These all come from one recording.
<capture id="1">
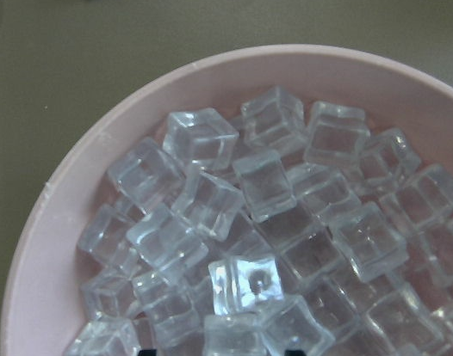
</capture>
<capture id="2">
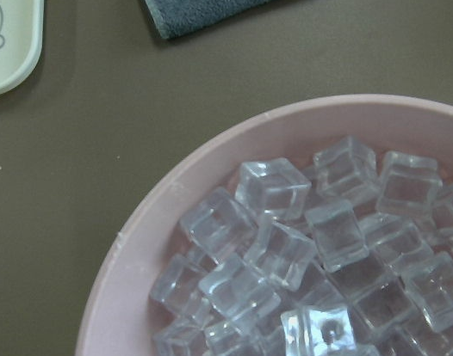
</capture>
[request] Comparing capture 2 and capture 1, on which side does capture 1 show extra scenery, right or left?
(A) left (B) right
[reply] (B) right
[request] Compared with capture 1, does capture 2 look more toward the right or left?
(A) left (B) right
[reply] (A) left
